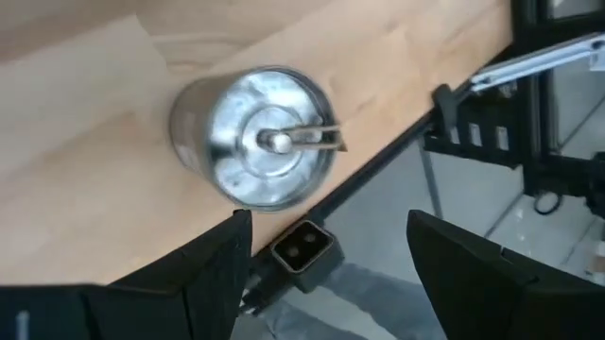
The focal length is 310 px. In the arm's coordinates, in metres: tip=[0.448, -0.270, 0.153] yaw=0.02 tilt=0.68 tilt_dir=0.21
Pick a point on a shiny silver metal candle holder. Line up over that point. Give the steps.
Shiny silver metal candle holder: pixel (256, 134)
Going straight down, the gripper lands at: (249, 188)
Gap right in the image: about 0.005 m
Gap up in the image: about 0.027 m
Image right, in the arm's axes = (cos(yaw), sin(yaw)) = (cos(0.02), sin(0.02)) = (1.000, 0.020)
Image up, in the arm's axes = (-sin(yaw), cos(yaw)) = (-0.020, 1.000)
Move = gap right * image right + gap up * image up = 0.005 * (1.000, 0.020) + 0.027 * (-0.020, 1.000) = (0.004, 0.027) m
Goal = tip + move = (0.448, -0.270) + (0.004, 0.027) = (0.452, -0.243) m
Distance to move = sqrt(0.004^2 + 0.027^2) = 0.027 m
Lined up before moving (within 0.02 m)? 0.027 >= 0.02, so no
